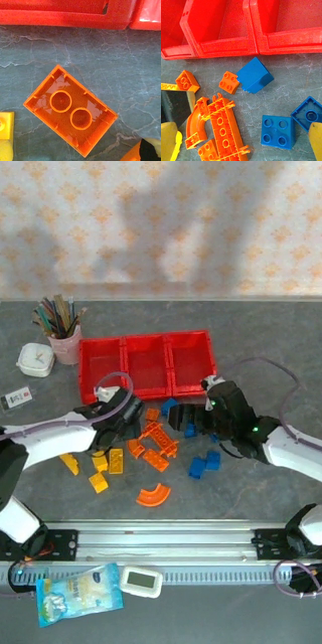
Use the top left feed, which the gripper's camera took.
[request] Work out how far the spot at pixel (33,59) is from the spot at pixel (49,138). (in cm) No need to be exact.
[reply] 6 centimeters
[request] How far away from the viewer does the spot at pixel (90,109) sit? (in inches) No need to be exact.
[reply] 4 inches
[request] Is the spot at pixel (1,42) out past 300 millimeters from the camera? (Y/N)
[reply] N
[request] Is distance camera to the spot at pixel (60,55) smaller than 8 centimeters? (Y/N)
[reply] N
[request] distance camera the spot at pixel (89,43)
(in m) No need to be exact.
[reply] 0.12 meters
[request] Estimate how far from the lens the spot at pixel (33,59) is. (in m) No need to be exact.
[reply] 0.12 meters
